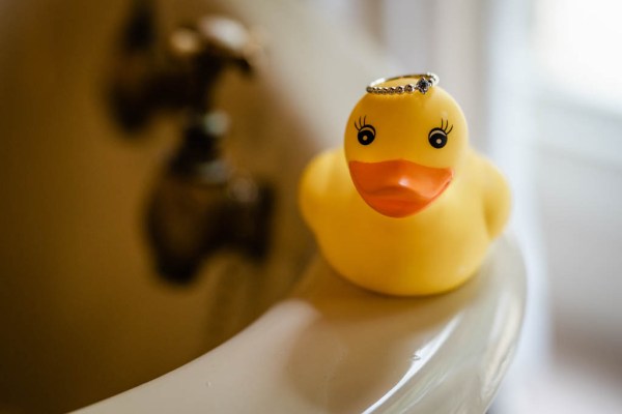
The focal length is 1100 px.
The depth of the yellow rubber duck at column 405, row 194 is 26.8 cm.
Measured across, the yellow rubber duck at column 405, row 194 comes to 5.7 cm.
